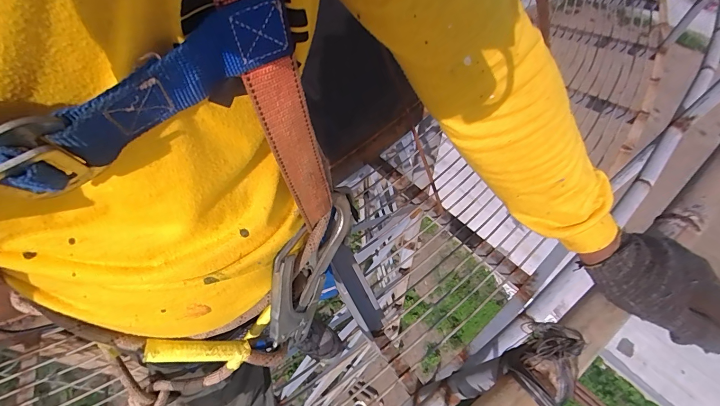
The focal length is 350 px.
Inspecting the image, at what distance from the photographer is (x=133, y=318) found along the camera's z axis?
30.4 centimetres

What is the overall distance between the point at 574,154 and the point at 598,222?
3.29 inches

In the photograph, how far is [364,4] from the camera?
0.235m

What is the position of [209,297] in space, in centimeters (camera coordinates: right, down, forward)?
(-13.9, 8.6, 31.9)

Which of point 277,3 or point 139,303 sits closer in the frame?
point 277,3

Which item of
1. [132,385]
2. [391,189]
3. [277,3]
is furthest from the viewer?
[391,189]

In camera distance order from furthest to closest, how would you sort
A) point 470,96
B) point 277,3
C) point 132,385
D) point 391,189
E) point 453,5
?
1. point 391,189
2. point 132,385
3. point 470,96
4. point 453,5
5. point 277,3

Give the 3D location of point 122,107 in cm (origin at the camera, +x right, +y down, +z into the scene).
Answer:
(-11.9, -4.8, 17.4)

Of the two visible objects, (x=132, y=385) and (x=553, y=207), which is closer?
(x=553, y=207)

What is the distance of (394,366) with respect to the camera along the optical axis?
3.792 ft

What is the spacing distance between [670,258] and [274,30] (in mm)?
420

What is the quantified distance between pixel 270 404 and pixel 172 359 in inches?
21.21

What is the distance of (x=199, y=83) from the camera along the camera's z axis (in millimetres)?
203

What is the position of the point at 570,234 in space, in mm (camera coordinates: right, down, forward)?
(212, 32, 350)

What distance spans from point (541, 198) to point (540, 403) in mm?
195

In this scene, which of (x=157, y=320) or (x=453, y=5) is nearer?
(x=453, y=5)

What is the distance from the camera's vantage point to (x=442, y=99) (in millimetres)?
286

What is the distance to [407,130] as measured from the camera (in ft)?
5.337

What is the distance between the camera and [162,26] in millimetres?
180

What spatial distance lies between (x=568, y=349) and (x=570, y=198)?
141 millimetres

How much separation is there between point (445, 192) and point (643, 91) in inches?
41.40

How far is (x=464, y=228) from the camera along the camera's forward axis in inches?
55.61

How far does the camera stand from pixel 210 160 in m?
0.248
